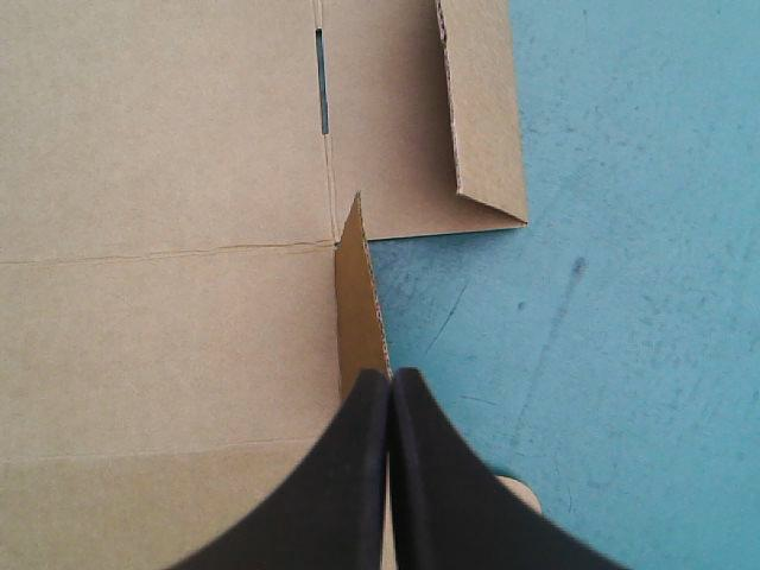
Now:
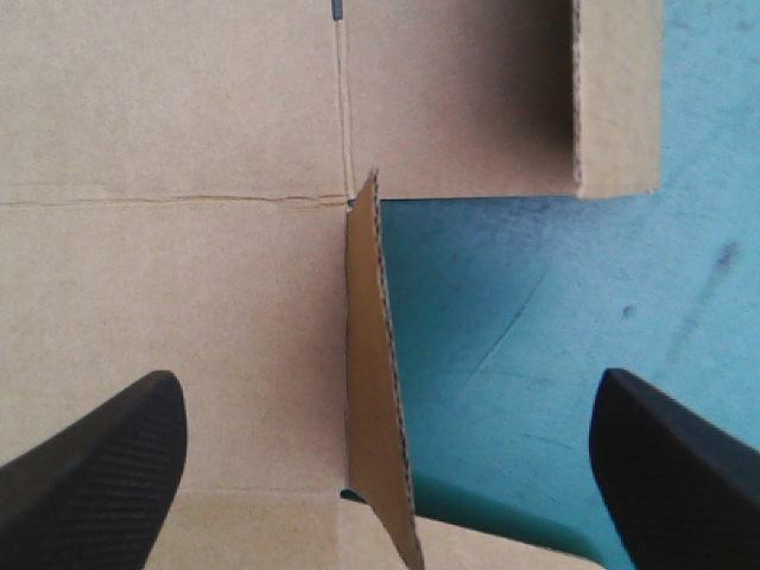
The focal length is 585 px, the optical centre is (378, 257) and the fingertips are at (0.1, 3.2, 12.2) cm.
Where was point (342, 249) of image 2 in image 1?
[332, 274]
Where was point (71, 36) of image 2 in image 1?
[151, 148]
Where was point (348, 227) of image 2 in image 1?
[336, 258]
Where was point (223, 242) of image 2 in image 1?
[251, 275]
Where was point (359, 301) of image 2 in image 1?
[348, 288]
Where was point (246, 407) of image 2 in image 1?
[269, 384]
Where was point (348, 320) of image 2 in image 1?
[338, 317]
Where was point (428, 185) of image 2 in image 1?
[387, 230]
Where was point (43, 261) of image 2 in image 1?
[123, 295]
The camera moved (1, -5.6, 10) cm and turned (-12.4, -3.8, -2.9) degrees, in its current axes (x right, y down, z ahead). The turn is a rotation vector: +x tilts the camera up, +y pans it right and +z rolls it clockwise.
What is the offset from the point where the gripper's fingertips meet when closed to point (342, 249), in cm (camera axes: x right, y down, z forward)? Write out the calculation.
Match in image 1: (332, 274)
Lens distortion: small
Without the rotation = (332, 274) rotated by (12.4, 3.8, 2.9) degrees = (373, 145)
Parallax in y = 145 - 249 = -104 px
Pixels from centre = 145 - 257 = -112 px
Depth = (focal length * move down - pixels from centre * move ahead) / parallax = (585 * (-5.6) - (-112) * 10) / (-104) = (-3276 - (-1120)) / (-104) = -2156 / (-104) = 20.7 cm
Right of the camera = (x - centre x) * depth / focal length = (342 - 378) * 20.7 / 585 = -1.3 cm
Down from the camera = (y - centre y) * depth / focal length = (249 - 257) * 20.7 / 585 = -0.3 cm
Offset = (right, down, depth) - fingertips = (-1.3, -0.3, 20.7) - (0.1, 3.2, 12.2) = (-1.4, -3.5, 8.5) cm
Between the fingers? no
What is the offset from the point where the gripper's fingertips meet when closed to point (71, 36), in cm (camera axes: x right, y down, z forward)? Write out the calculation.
Match in image 1: (151, 148)
Lens distortion: small
Without the rotation = (151, 148) rotated by (12.4, 3.8, 2.9) degrees = (190, 2)
Parallax in x = 190 - 71 = 119 px
Pixels from centre = 190 - 378 = -188 px
Depth = (focal length * move right - pixels from centre * move ahead) / parallax = (585 * 1 - (-188) * 10) / 119 = (585 - (-1880)) / 119 = 2465 / 119 = 20.7 cm
Right of the camera ~ -10.7 cm
Down from the camera ~ -7.7 cm
Offset = (right, down, depth) - fingertips = (-10.7, -7.7, 20.7) - (0.1, 3.2, 12.2) = (-10.8, -10.9, 8.5) cm
Between the fingers? no
